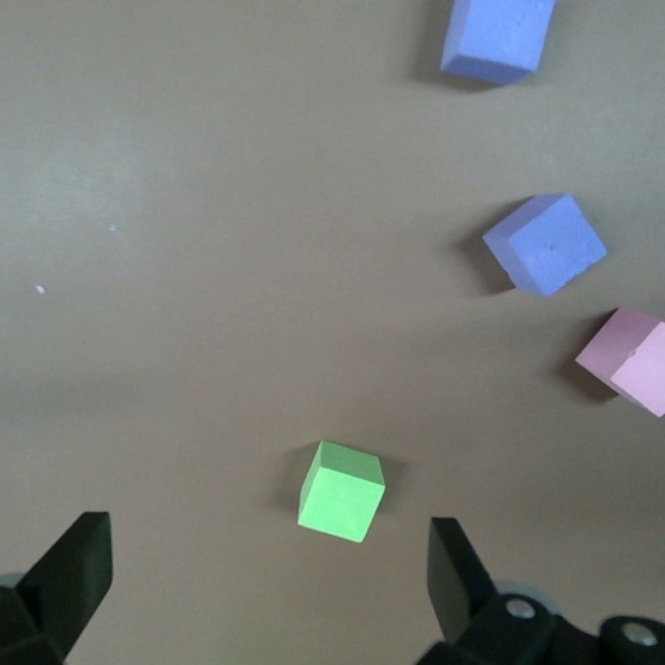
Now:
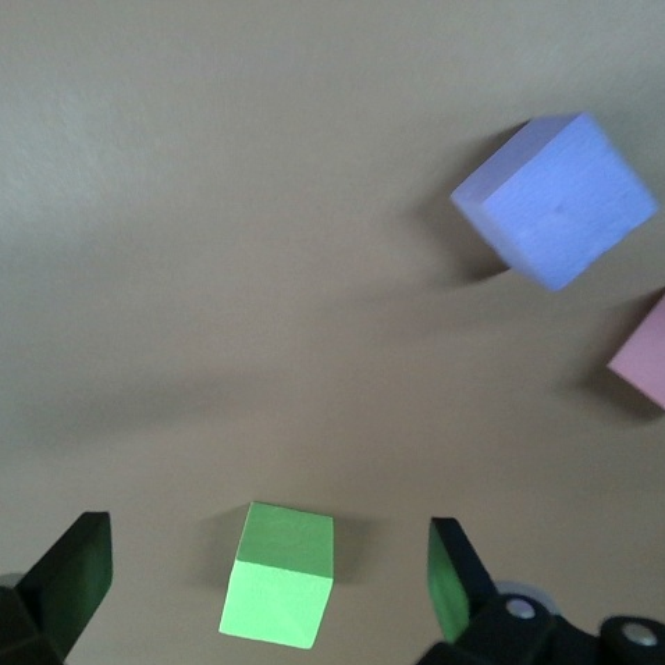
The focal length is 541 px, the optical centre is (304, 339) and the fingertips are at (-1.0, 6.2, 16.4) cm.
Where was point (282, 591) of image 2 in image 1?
[347, 493]
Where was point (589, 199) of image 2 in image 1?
[569, 243]
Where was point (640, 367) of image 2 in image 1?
[593, 359]
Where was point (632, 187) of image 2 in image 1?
[594, 238]
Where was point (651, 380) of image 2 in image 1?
[599, 366]
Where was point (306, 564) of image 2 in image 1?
[366, 475]
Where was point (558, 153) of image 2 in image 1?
[552, 215]
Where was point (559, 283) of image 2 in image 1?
[550, 291]
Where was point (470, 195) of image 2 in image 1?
[498, 235]
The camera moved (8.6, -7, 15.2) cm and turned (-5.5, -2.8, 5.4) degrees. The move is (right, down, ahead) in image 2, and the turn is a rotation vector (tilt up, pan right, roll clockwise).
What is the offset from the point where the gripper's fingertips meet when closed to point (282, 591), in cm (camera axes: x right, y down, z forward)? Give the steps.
Match in image 1: (347, 493)
Lens distortion: small
With the camera's turn undone = (347, 493) rotated by (5.5, 2.8, -5.4) degrees = (384, 433)
Shift in y = 433 − 591 = -158 px
Pixels from centre = 433 − 339 = 94 px
Depth = (focal length × move down − pixels from centre × move ahead) / shift = (541 × (-7) − 94 × 15.2) / (-158) = (-3787 − 1428.8) / (-158) = -5215.8 / (-158) = 33.0 cm
Right of the camera = (x − centre x) × depth / focal length = (282 − 304) × 33.0 / 541 = -1.3 cm
Down from the camera = (y − centre y) × depth / focal length = (591 − 339) × 33.0 / 541 = 15.4 cm
Offset = (right, down, depth) − fingertips = (-1.3, 15.4, 33.0) − (-1.0, 6.2, 16.4) = (-0.3, 9.2, 16.6) cm
Would closing now pinch that exact spot? no
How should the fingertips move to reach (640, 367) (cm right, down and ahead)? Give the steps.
Match in image 1: (593, 359)
Lens distortion: small
With the camera's turn undone = (593, 359) rotated by (5.5, 2.8, -5.4) degrees = (627, 277)
Shift in y = 277 − 367 = -90 px
Pixels from centre = 277 − 339 = -62 px
Depth = (focal length × move down − pixels from centre × move ahead) / shift = (541 × (-7) − (-62) × 15.2) / (-90) = (-3787 − (-942.4)) / (-90) = -2844.6 / (-90) = 31.6 cm
Right of the camera ≈ 19.8 cm
Down from the camera ≈ 1.7 cm
Offset = (right, down, depth) − fingertips = (19.8, 1.7, 31.6) − (-1.0, 6.2, 16.4) = (20.8, -4.5, 15.2) cm
Would closing now pinch that exact spot? no
